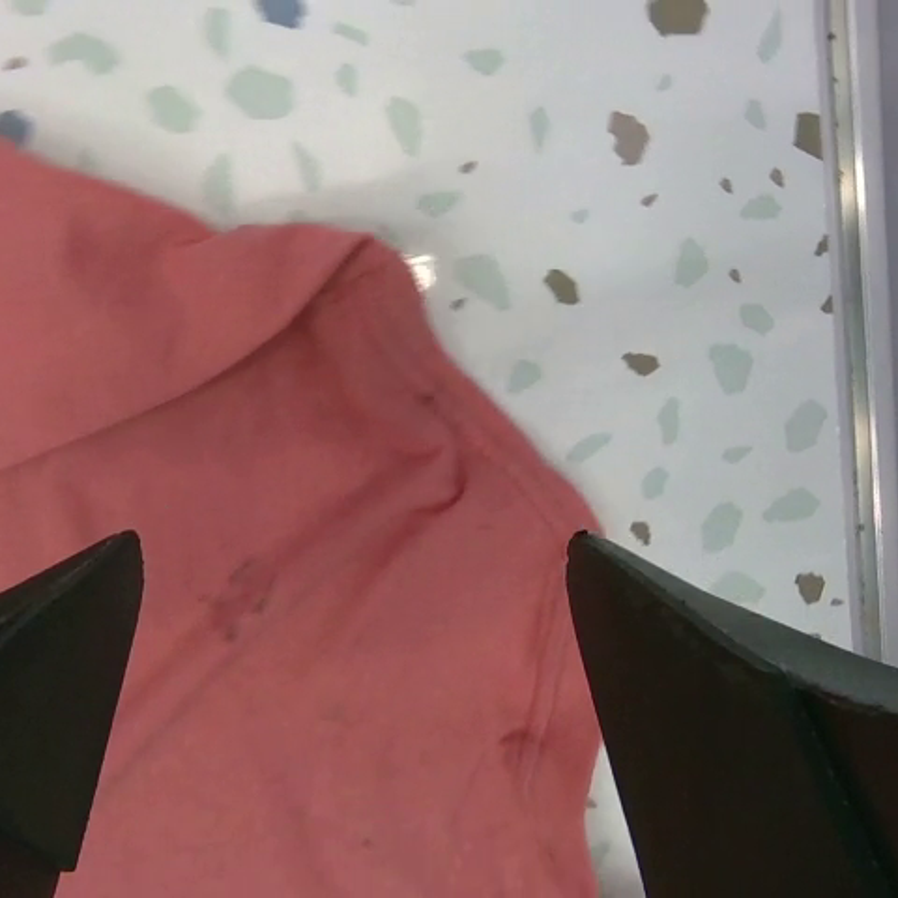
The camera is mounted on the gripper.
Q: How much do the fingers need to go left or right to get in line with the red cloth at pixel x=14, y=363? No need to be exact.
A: Left by 11 cm
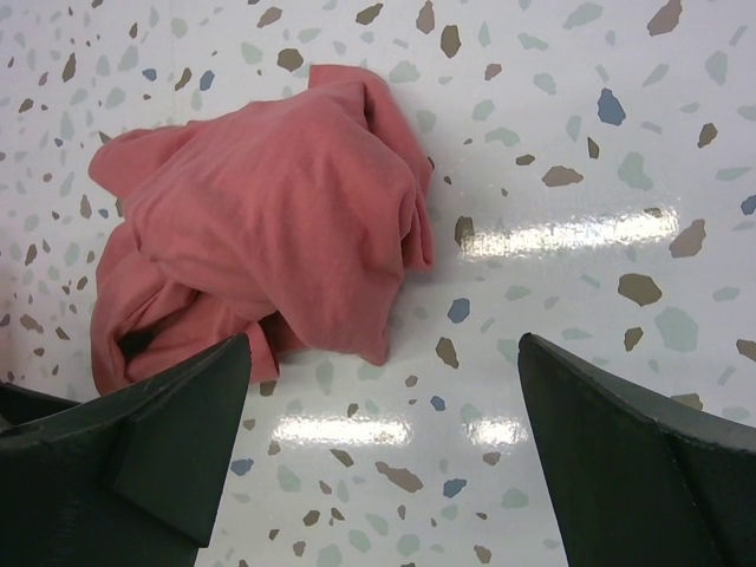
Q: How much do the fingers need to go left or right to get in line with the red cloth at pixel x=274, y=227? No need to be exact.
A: Left by 5 cm
